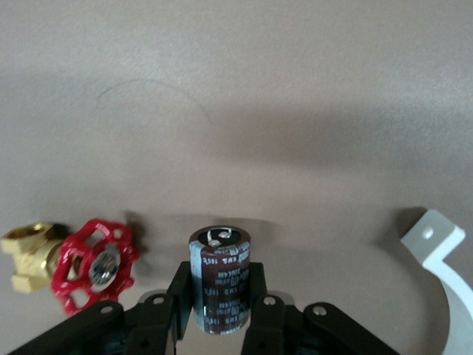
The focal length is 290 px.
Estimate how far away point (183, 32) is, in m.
0.147
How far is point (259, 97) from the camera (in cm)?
15.2
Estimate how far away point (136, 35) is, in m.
0.148
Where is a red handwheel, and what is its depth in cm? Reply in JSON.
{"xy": [92, 265], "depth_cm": 14.3}
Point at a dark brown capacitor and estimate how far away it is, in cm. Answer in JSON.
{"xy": [219, 281], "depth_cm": 12.9}
